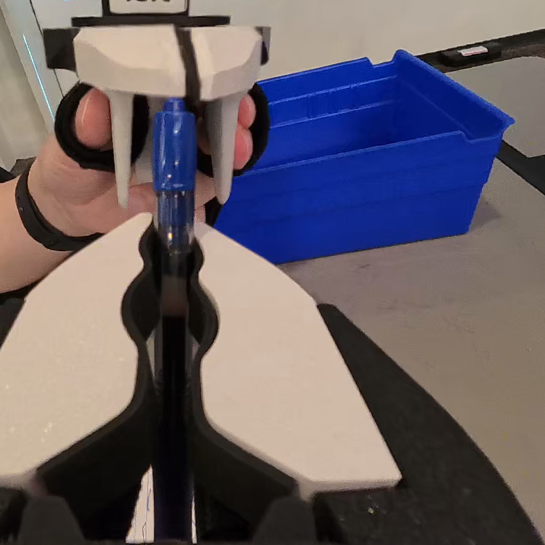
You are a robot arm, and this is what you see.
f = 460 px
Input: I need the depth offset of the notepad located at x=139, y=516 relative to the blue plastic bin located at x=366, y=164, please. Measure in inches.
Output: around -5.0 in
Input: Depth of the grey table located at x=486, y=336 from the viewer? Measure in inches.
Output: around 13.8 in
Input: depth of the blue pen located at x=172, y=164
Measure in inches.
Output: around 4.0 in
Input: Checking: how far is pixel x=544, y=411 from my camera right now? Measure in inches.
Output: around 12.1 in
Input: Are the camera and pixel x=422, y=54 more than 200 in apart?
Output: no
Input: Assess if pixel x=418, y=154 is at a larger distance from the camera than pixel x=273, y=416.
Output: yes
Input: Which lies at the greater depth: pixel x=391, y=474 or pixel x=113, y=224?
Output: pixel x=113, y=224
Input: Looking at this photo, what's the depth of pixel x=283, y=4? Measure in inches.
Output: around 101.7 in
